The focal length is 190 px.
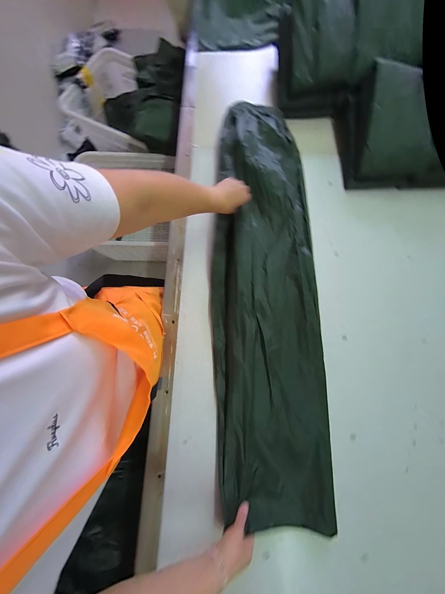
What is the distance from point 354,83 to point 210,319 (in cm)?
83.2

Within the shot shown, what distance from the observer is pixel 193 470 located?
1.468ft

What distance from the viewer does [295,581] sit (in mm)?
423

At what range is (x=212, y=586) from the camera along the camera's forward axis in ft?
0.995

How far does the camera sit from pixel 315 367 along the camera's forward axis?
1.577 feet

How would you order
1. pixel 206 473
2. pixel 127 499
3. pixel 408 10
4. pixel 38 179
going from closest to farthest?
pixel 38 179 → pixel 206 473 → pixel 408 10 → pixel 127 499

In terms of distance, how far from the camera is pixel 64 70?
4.639 ft

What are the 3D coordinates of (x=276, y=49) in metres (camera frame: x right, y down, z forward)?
(0.201, -0.924, 0.699)

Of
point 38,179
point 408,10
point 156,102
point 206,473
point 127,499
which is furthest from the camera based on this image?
point 156,102

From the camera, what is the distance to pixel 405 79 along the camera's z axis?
0.494m

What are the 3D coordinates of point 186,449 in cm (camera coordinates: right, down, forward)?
(-8.7, 37.1, 45.6)

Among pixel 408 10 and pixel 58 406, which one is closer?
pixel 58 406

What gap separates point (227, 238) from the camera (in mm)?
503

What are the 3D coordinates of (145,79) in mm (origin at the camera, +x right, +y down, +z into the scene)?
(-484, -1374, 1181)

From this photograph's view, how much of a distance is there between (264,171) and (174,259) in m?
0.357

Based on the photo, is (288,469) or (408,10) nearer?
(288,469)

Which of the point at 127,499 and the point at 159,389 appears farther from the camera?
the point at 127,499

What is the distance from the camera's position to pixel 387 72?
509mm

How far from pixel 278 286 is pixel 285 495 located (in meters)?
0.494

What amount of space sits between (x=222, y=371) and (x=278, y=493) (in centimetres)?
29.7

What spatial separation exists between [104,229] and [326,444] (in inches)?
24.99

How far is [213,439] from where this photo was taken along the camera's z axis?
452 millimetres

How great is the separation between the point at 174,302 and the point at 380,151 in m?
0.728
